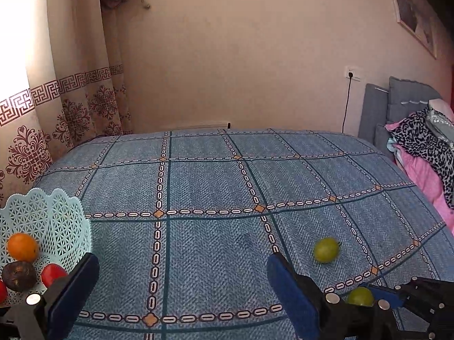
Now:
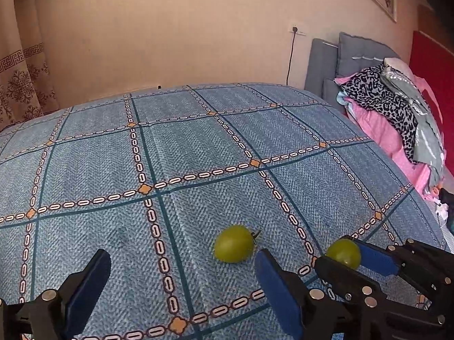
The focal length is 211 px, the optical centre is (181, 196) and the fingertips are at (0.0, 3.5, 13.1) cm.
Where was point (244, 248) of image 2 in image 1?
[334, 252]
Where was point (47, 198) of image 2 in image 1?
[176, 204]
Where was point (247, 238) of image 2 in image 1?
[336, 246]
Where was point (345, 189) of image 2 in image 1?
[393, 222]
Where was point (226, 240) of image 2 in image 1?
[322, 246]
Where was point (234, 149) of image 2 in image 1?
[318, 187]
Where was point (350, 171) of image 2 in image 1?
[397, 209]
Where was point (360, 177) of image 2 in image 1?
[404, 214]
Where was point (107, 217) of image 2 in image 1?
[233, 225]
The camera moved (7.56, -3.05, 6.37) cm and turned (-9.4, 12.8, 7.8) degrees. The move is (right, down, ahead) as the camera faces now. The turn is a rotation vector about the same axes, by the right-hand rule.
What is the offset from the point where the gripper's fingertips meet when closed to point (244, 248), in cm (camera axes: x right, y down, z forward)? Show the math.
Same point in image 1: (334, 252)
Lens distortion: too large to triangulate
Estimated depth ≈ 14.4 cm
Right of the camera ≈ 4.6 cm
Down from the camera ≈ 3.7 cm
From the fingertips = (right, down, depth) - fingertips = (4.6, 3.7, 14.4) - (0.0, 3.5, 13.1) = (4.6, 0.2, 1.3) cm
Between the fingers? maybe
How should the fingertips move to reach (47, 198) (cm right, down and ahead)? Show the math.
Same point in image 1: (176, 204)
Lens distortion: too large to triangulate
Estimated depth ≈ 19.2 cm
Right of the camera ≈ -14.2 cm
Down from the camera ≈ 0.2 cm
From the fingertips = (right, down, depth) - fingertips = (-14.2, 0.2, 19.2) - (0.0, 3.5, 13.1) = (-14.2, -3.3, 6.1) cm
Between the fingers? no
